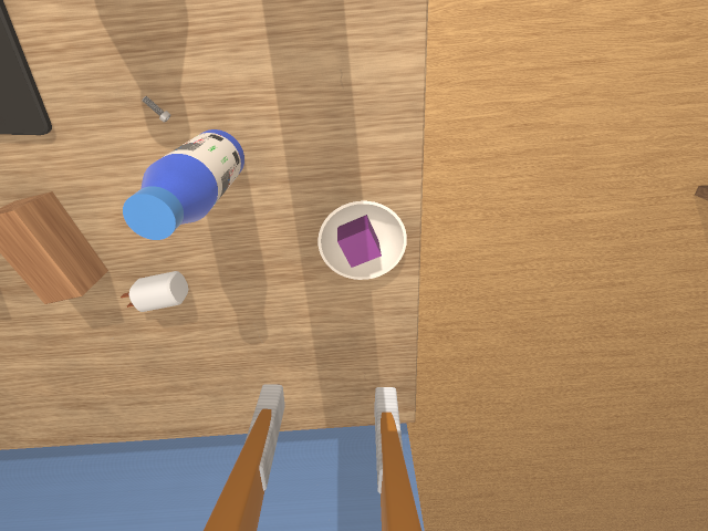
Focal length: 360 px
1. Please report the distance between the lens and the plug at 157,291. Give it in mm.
369 millimeters
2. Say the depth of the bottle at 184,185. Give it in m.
0.23 meters
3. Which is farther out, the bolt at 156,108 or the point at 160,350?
the point at 160,350
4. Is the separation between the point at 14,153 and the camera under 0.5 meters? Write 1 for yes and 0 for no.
1
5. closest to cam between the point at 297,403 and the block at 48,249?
the block at 48,249
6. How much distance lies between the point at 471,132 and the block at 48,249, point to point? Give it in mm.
969 millimeters
